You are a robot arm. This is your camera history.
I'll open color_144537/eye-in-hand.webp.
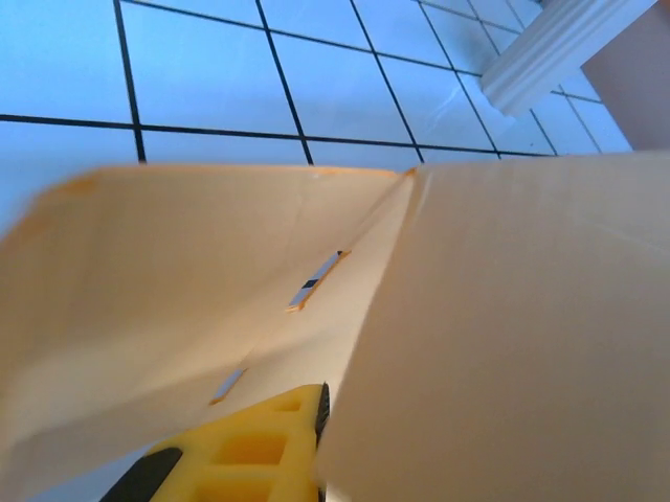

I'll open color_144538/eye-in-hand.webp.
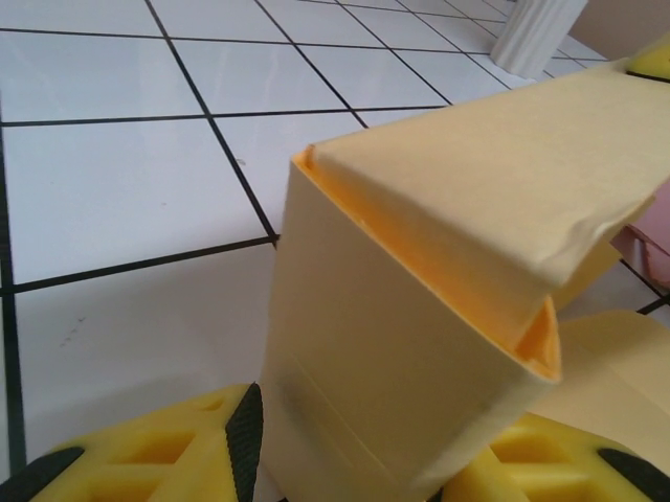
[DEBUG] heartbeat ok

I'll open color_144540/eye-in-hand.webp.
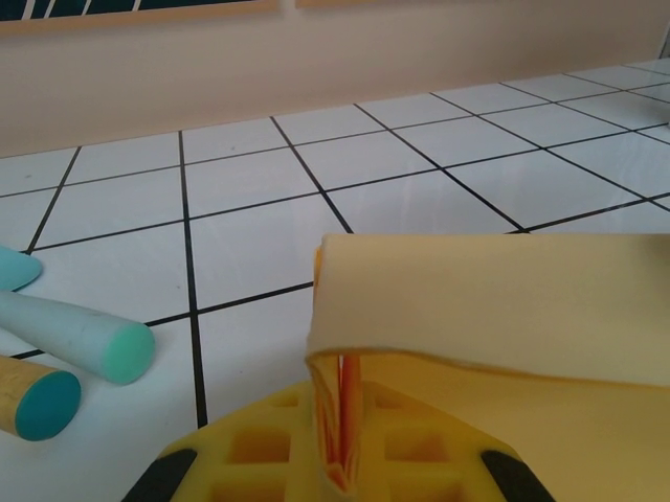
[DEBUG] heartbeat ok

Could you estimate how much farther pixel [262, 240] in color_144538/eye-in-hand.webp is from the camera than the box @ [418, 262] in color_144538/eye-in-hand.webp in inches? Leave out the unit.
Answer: 5.3
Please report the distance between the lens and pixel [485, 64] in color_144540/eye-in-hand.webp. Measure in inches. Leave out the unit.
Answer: 21.5
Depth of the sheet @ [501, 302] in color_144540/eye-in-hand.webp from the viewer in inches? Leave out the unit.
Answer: 2.5
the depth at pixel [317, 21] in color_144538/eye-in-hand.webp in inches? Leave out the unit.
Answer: 15.2
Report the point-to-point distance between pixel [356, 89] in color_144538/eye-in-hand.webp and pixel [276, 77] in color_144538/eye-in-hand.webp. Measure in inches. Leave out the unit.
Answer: 2.4
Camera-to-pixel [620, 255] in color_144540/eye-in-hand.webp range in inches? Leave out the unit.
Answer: 2.7
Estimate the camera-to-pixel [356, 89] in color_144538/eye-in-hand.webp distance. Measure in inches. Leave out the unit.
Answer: 12.3
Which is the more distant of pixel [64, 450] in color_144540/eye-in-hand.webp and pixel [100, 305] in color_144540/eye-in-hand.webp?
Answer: pixel [100, 305] in color_144540/eye-in-hand.webp
